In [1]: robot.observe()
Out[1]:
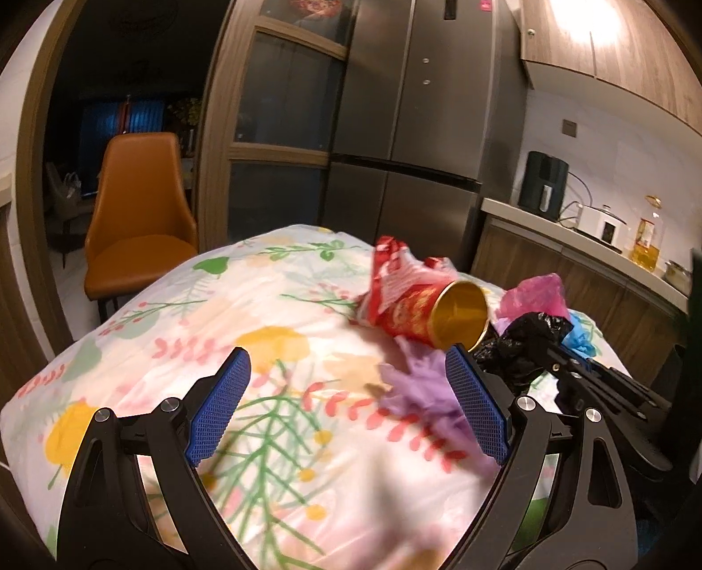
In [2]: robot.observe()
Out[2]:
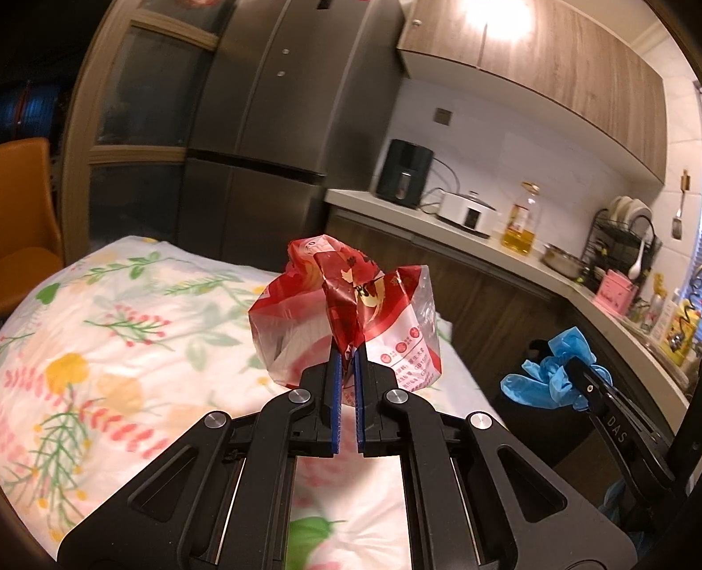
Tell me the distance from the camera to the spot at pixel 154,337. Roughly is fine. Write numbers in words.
twenty-six centimetres

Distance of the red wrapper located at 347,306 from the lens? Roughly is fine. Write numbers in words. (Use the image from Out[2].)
eleven centimetres

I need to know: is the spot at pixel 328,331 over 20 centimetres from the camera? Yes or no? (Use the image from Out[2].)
no

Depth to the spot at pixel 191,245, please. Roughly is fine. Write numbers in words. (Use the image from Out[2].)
one hundred ten centimetres

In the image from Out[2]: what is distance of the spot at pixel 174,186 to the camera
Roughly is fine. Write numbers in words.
one hundred five centimetres

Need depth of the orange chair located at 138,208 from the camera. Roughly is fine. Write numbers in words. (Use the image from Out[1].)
eighty-three centimetres

